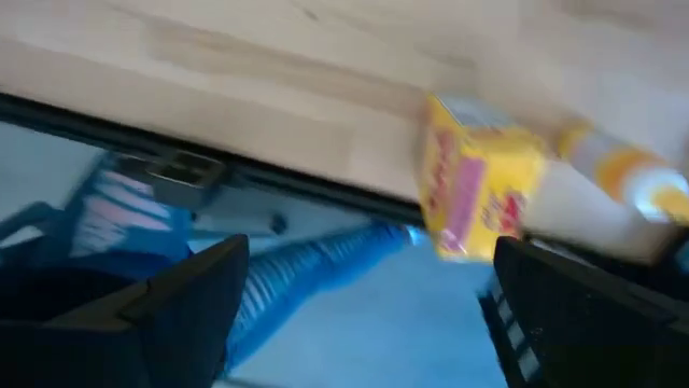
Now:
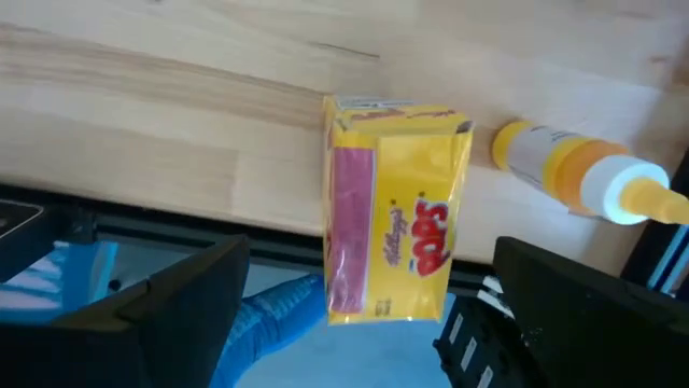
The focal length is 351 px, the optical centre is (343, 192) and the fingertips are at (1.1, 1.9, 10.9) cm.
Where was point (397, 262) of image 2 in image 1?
[488, 224]
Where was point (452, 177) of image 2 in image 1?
[529, 180]
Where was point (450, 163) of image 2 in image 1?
[529, 172]
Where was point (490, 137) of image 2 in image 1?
[557, 134]
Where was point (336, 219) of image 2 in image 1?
[451, 197]
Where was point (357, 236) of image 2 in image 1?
[466, 208]
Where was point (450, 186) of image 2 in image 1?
[527, 185]
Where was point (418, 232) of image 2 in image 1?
[503, 208]
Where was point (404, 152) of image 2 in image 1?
[503, 164]
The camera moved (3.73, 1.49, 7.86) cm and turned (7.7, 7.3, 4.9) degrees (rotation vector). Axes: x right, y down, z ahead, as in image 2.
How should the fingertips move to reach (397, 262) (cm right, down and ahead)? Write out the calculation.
Same point in image 1: (488, 224)
Lens distortion: small
Without the rotation = (488, 224) rotated by (-7.7, -7.3, -4.9) degrees = (444, 260)
Shift in x = 444 − 397 = 47 px
Pixels from centre = 444 − 343 = 101 px
Depth = (focal length × move right − pixels from centre × move ahead) / shift = (351 × 3.73 − 101 × 7.86) / 47 = (1309.23 − 793.86) / 47 = 515.37 / 47 = 11.0 cm
Right of the camera = (x − centre x) × depth / focal length = (397 − 343) × 11.0 / 351 = 1.7 cm
Down from the camera = (y − centre y) × depth / focal length = (262 − 192) × 11.0 / 351 = 2.2 cm
From the fingertips = (right, down, depth) − fingertips = (1.7, 2.2, 11.0) − (1.1, 1.9, 10.9) = (0.6, 0.3, 0.1) cm
Between the fingers? yes
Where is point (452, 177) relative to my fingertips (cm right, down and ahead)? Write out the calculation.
Same point in image 1: (529, 180)
Lens distortion: small
Without the rotation = (529, 180) rotated by (-7.7, -7.3, -4.9) degrees = (476, 213)
Shift in y = 213 − 177 = 36 px
Pixels from centre = 213 − 192 = 21 px
Depth = (focal length × move down − pixels from centre × move ahead) / shift = (351 × 1.49 − 21 × 7.86) / 36 = (522.99 − 165.06) / 36 = 357.93 / 36 = 9.9 cm
Right of the camera = (x − centre x) × depth / focal length = (452 − 343) × 9.9 / 351 = 3.1 cm
Down from the camera = (y − centre y) × depth / focal length = (177 − 192) × 9.9 / 351 = -0.4 cm
From the fingertips = (right, down, depth) − fingertips = (3.1, -0.4, 9.9) − (1.1, 1.9, 10.9) = (2.0, -2.3, -1.0) cm
Between the fingers? no
